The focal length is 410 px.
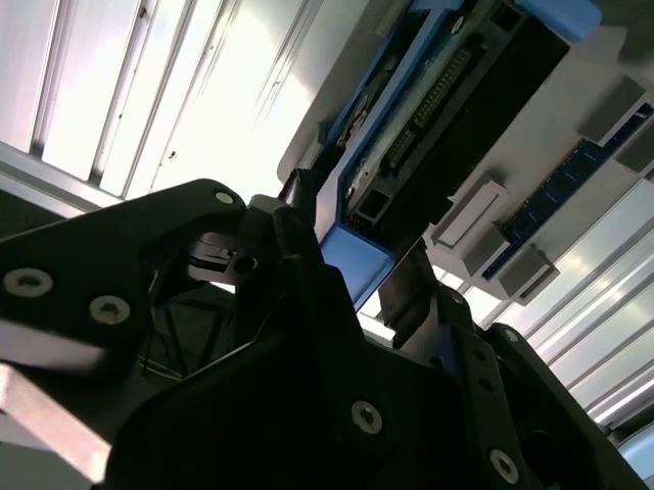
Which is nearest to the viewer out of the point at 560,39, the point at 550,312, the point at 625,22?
the point at 560,39

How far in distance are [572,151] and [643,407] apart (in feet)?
0.971

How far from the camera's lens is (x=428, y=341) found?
0.346ft

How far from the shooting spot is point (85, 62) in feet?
0.789

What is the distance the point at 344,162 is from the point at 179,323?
52.69 inches

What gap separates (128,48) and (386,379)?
0.247 meters

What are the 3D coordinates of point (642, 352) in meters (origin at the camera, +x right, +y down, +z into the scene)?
(0.278, 0.096, 0.352)

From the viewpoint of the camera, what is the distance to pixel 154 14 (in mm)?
228

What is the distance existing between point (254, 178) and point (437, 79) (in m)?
0.192

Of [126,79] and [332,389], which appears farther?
[126,79]

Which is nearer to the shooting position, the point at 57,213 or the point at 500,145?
the point at 500,145

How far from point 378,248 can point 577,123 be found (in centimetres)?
20.4

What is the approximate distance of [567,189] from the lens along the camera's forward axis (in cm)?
24.5

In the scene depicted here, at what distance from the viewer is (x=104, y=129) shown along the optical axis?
0.857ft

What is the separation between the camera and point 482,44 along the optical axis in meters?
0.095

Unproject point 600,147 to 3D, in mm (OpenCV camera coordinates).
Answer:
(162, -56, 236)

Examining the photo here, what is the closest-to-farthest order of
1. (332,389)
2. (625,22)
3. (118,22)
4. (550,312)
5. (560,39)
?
(332,389), (560,39), (625,22), (118,22), (550,312)

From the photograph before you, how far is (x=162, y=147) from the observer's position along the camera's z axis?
0.268 meters

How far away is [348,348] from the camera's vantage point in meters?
0.075

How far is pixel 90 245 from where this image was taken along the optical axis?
2.82 inches

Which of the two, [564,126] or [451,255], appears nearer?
[564,126]

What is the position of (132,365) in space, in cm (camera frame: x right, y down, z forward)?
(-3.0, 1.9, 6.4)

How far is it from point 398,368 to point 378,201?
0.048 metres
